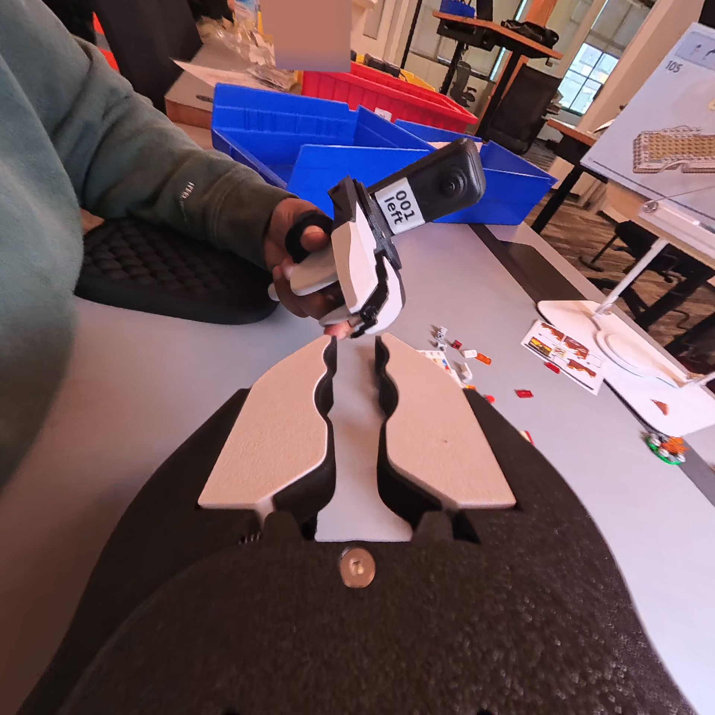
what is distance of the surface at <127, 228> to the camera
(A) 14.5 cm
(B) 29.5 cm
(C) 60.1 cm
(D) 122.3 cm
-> B
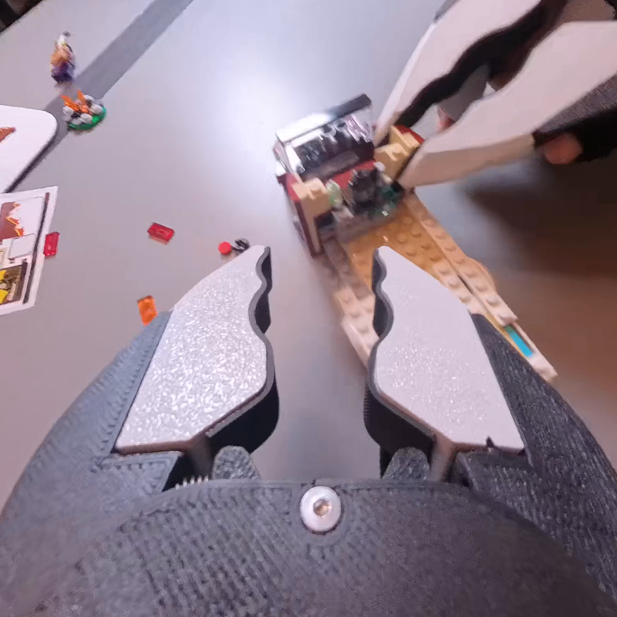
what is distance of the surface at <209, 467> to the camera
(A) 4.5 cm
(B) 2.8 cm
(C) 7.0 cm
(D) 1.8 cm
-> C
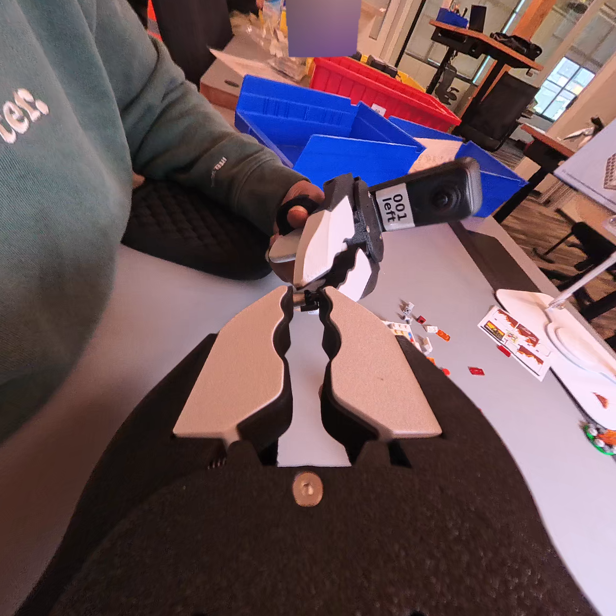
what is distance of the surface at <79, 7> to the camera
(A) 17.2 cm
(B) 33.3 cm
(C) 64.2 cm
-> A
